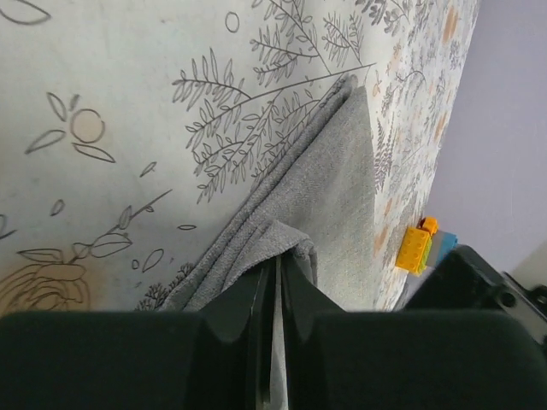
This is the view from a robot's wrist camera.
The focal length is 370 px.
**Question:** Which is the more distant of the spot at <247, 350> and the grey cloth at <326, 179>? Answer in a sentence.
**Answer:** Comparing how far the spot at <247, 350> and the grey cloth at <326, 179> are from the camera, the farther is the grey cloth at <326, 179>.

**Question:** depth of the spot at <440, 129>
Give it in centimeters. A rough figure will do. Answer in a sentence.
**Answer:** The z-distance from the camera to the spot at <440, 129> is 57 centimeters.

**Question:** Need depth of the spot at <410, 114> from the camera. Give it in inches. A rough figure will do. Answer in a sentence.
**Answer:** The depth of the spot at <410, 114> is 14 inches.

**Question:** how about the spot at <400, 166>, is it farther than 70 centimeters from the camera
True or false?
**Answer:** false

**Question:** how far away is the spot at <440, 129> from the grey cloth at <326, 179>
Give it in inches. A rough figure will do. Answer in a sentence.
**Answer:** As the crow flies, the grey cloth at <326, 179> to the spot at <440, 129> is 18 inches.

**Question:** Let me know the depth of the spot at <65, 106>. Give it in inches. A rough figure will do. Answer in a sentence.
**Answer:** The spot at <65, 106> sits 3 inches from the camera.

